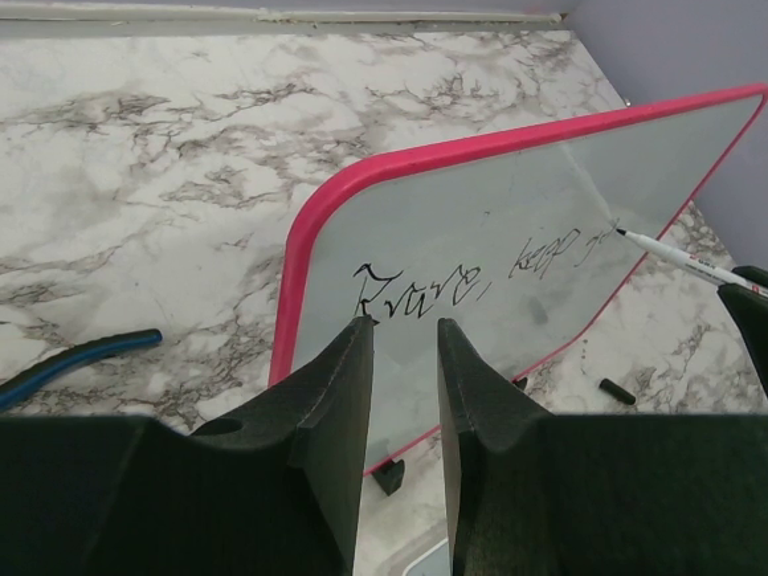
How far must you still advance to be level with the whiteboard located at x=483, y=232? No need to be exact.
0.06 m
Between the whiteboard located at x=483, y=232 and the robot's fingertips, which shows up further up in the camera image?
The whiteboard located at x=483, y=232
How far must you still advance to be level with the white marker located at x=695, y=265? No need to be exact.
0.11 m
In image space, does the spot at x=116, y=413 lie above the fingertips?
No
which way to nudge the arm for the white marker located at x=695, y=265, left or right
Right
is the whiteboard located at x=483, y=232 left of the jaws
No
